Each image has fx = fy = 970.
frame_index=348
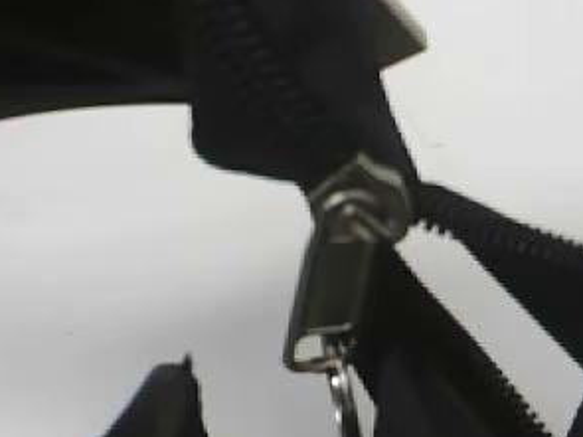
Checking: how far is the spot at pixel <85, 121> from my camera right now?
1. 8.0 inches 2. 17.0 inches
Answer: 2. 17.0 inches
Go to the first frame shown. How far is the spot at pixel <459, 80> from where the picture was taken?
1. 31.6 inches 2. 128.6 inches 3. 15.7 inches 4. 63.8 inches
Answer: 3. 15.7 inches
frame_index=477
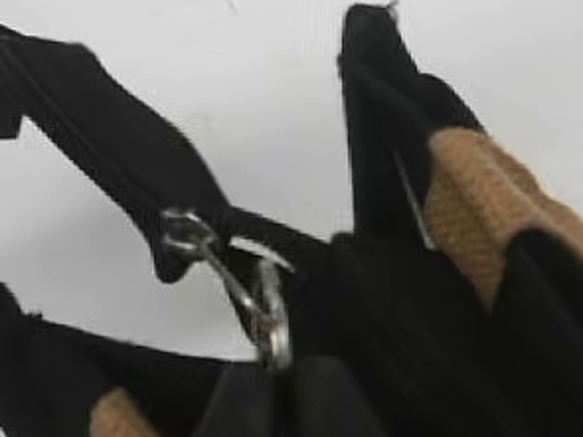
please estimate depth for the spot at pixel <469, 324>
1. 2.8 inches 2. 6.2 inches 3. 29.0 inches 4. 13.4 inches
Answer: 2. 6.2 inches
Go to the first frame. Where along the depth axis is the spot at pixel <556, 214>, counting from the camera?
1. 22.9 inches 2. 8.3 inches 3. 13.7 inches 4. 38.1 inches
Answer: 3. 13.7 inches
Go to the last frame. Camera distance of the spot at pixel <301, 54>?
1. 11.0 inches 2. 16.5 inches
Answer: 2. 16.5 inches
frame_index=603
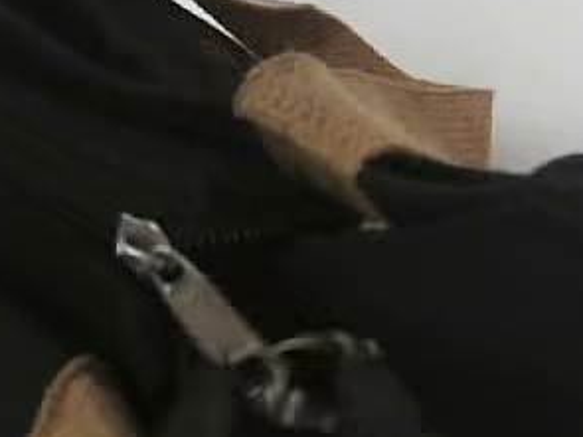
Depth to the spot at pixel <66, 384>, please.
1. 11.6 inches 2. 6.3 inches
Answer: 2. 6.3 inches
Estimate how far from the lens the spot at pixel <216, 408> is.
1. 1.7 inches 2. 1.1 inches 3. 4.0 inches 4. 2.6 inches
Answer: 3. 4.0 inches
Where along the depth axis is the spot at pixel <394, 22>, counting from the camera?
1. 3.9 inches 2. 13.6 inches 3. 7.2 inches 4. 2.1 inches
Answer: 2. 13.6 inches
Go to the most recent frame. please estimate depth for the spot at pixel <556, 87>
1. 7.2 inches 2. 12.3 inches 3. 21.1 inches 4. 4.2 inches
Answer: 2. 12.3 inches
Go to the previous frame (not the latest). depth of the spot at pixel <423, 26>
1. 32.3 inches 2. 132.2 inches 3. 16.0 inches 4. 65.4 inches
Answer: 3. 16.0 inches
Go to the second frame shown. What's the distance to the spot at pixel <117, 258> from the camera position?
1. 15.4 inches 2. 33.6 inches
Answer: 1. 15.4 inches
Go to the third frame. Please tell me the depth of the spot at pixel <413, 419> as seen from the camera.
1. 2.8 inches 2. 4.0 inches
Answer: 2. 4.0 inches
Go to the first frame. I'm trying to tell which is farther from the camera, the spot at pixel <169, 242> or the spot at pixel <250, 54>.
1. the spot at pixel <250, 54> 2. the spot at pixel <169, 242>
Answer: 2. the spot at pixel <169, 242>
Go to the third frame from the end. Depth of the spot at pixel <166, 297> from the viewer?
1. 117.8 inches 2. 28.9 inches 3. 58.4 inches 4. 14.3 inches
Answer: 4. 14.3 inches
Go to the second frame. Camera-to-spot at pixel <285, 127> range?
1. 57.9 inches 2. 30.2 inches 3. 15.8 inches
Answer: 3. 15.8 inches
